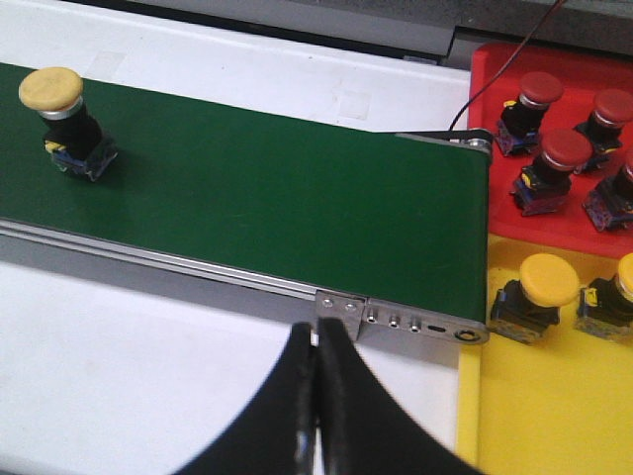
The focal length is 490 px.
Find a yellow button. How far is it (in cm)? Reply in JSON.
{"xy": [550, 282], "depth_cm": 31.6}
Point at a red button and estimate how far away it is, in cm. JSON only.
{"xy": [541, 88], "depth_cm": 42.3}
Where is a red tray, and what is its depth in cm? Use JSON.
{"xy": [568, 228], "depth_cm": 43.2}
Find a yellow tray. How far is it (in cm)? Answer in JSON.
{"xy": [546, 408], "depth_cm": 34.5}
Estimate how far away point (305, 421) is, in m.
0.075
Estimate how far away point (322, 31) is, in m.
0.567
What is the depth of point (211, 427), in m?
0.334
